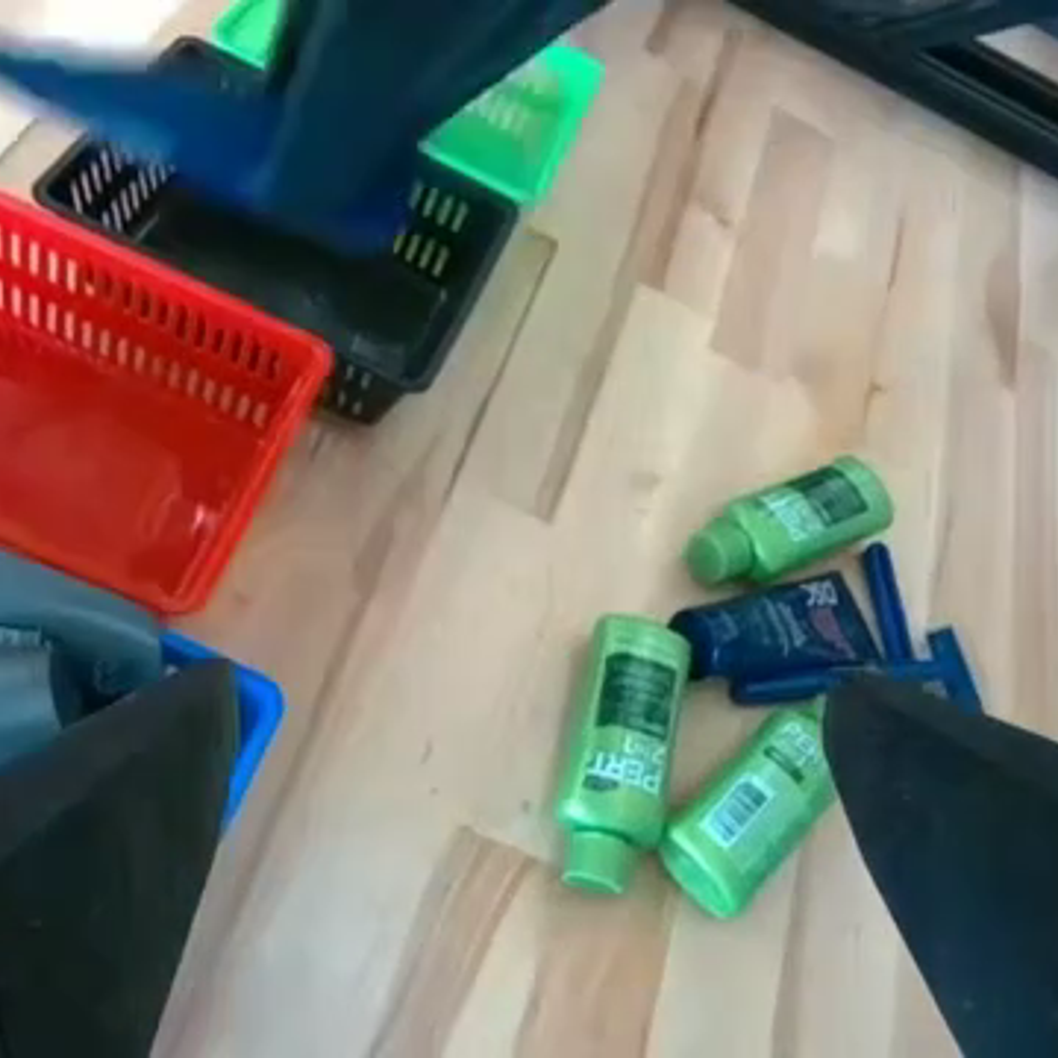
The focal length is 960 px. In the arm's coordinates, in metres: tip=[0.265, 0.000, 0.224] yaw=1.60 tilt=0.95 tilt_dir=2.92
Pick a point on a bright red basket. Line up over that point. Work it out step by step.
Bright red basket: at (19, 398)
Going straight down, the gripper lands at: (254, 966)
Gap right in the picture ≈ -0.107 m
Gap up in the picture ≈ 0.183 m
Picture right, in the arm's axes = (cos(yaw), sin(yaw)) = (cos(1.60), sin(1.60)) = (-0.029, 1.000)
Picture up, in the arm's axes = (-sin(yaw), cos(yaw)) = (-1.000, -0.029)
Move = gap right * picture right + gap up * picture up = -0.107 * (-0.029, 1.000) + 0.183 * (-1.000, -0.029) = (-0.180, -0.112) m
Target = tip + move = (0.265, 0.000) + (-0.180, -0.112) = (0.085, -0.112) m
Length of the move = sqrt((-0.180)^2 + (-0.112)^2) = 0.212 m
Already lined up (within 0.02 m)? 0.212 >= 0.02, so no
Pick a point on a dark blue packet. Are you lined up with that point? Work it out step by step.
Dark blue packet: at (792, 624)
Going straight down, the gripper lands at: (254, 966)
Gap right in the picture ≈ 0.192 m
Gap up in the picture ≈ 0.128 m
Picture right, in the arm's axes = (cos(yaw), sin(yaw)) = (cos(1.60), sin(1.60)) = (-0.029, 1.000)
Picture up, in the arm's axes = (-sin(yaw), cos(yaw)) = (-1.000, -0.029)
Move = gap right * picture right + gap up * picture up = 0.192 * (-0.029, 1.000) + 0.128 * (-1.000, -0.029) = (-0.134, 0.188) m
Target = tip + move = (0.265, 0.000) + (-0.134, 0.188) = (0.131, 0.188) m
Length of the move = sqrt((-0.134)^2 + 0.188^2) = 0.231 m
Lined up (within 0.02 m)? 0.231 >= 0.02, so no
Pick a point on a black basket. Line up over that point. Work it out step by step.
Black basket: at (380, 295)
Going straight down, the gripper lands at: (254, 966)
Gap right in the picture ≈ 0.022 m
Gap up in the picture ≈ 0.262 m
Picture right, in the arm's axes = (cos(yaw), sin(yaw)) = (cos(1.60), sin(1.60)) = (-0.029, 1.000)
Picture up, in the arm's axes = (-sin(yaw), cos(yaw)) = (-1.000, -0.029)
Move = gap right * picture right + gap up * picture up = 0.022 * (-0.029, 1.000) + 0.262 * (-1.000, -0.029) = (-0.263, 0.014) m
Target = tip + move = (0.265, 0.000) + (-0.263, 0.014) = (0.002, 0.014) m
Length of the move = sqrt((-0.263)^2 + 0.014^2) = 0.263 m
Already lined up (within 0.02 m)? 0.263 >= 0.02, so no
